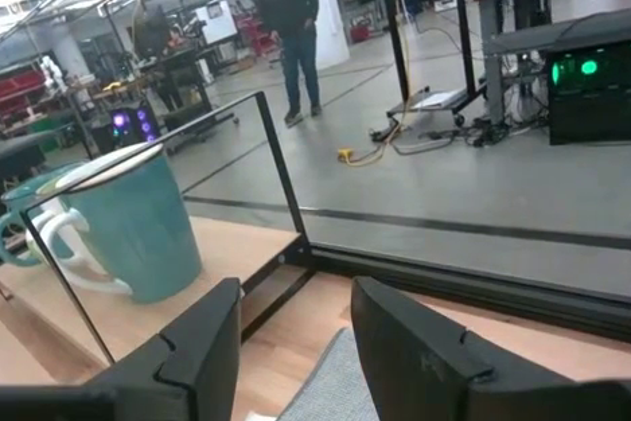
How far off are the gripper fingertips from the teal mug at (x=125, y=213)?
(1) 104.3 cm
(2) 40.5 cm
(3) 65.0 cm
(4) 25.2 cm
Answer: 4
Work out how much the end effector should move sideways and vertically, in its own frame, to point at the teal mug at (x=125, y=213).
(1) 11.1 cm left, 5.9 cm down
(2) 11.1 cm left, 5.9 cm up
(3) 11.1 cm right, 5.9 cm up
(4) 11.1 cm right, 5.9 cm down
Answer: 1
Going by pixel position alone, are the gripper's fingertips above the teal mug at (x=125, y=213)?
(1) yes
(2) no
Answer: 2
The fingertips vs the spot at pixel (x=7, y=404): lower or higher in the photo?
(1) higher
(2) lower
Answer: 1
